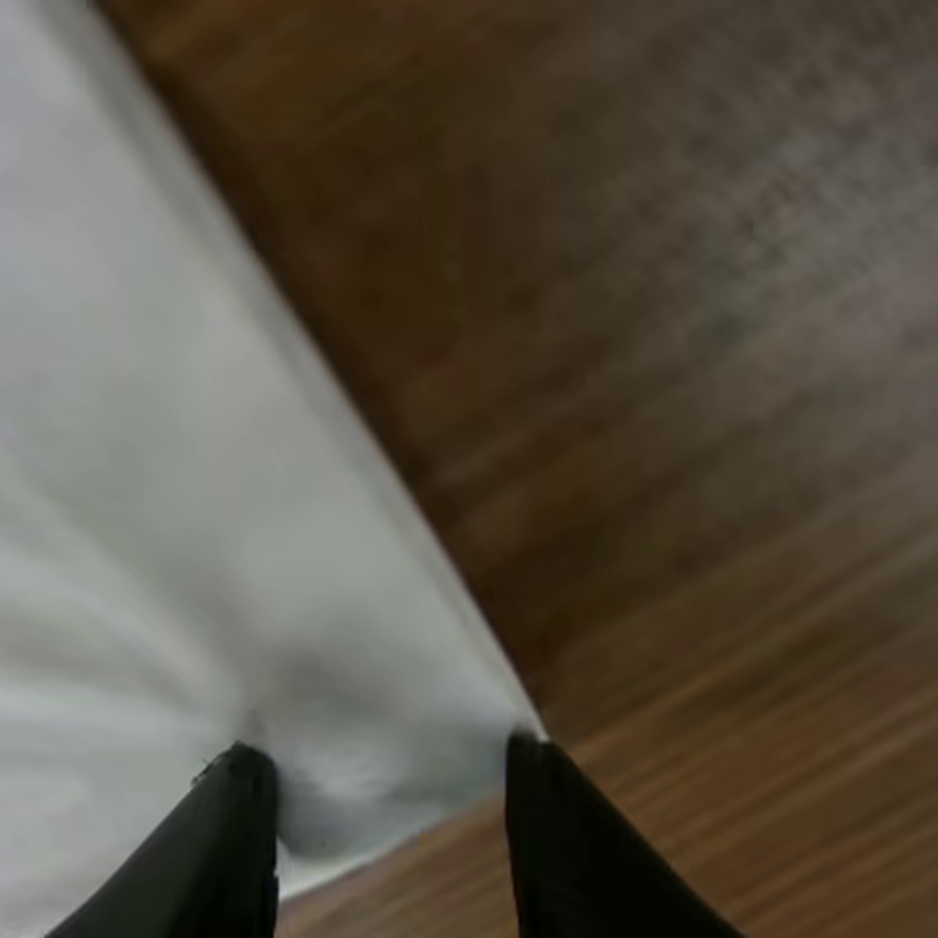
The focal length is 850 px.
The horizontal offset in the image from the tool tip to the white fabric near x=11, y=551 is 1.5 in left.
